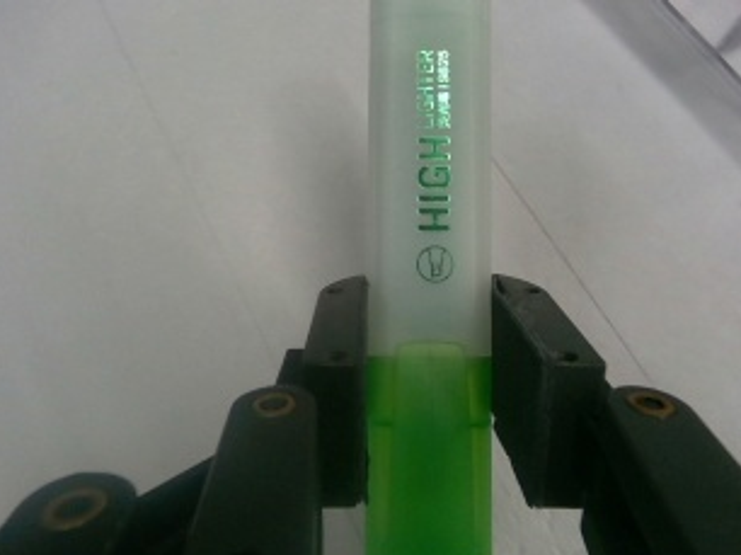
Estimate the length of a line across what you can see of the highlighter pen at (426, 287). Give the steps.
Physical size ≈ 1.9 cm
Edges: (371, 287), (487, 287)
Size in the image = 487 − 371 = 116 px
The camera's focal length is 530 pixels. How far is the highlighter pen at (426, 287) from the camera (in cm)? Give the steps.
Distance from the camera = focal length × physical size ÷ size in the image = 530 × 1.9 ÷ 116 = 8.7 cm
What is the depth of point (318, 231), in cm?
16.6
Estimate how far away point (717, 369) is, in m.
0.150
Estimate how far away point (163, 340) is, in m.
0.156
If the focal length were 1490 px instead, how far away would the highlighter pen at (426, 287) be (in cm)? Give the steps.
Distance from the camera = focal length × physical size ÷ size in the image = 1490 × 1.9 ÷ 116 = 24.4 cm
